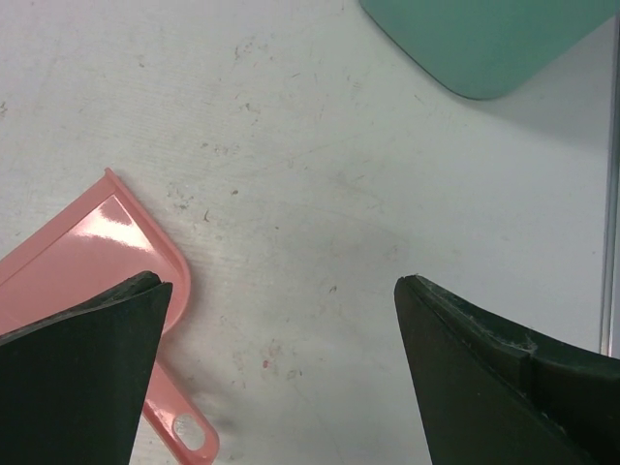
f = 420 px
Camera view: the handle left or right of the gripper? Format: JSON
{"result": "left"}
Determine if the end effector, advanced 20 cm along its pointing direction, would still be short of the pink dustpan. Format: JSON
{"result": false}
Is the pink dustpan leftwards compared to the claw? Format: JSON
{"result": true}
